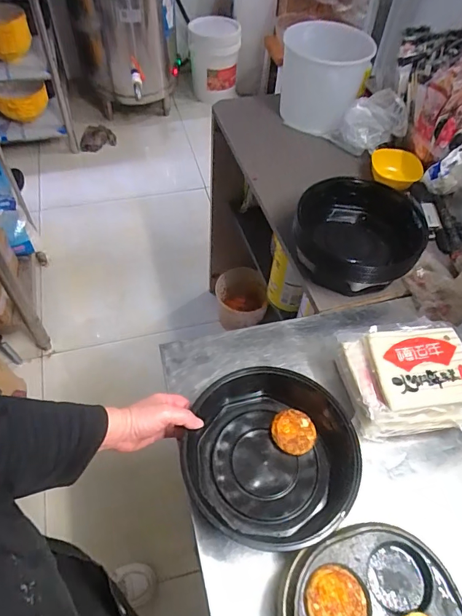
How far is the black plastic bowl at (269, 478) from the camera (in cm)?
55.8
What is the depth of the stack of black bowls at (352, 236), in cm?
77.1
